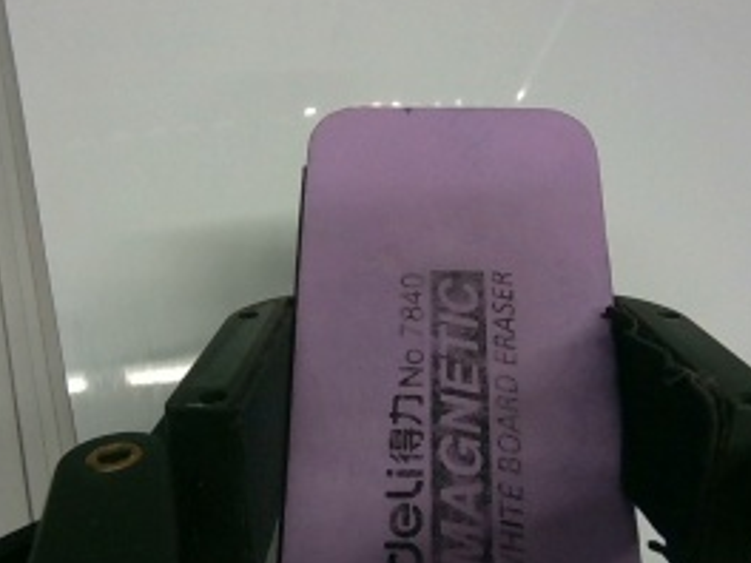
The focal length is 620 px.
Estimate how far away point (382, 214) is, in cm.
9.4
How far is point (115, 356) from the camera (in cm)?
14.7
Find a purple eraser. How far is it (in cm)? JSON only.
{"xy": [462, 558], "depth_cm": 7.8}
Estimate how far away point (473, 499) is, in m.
0.080
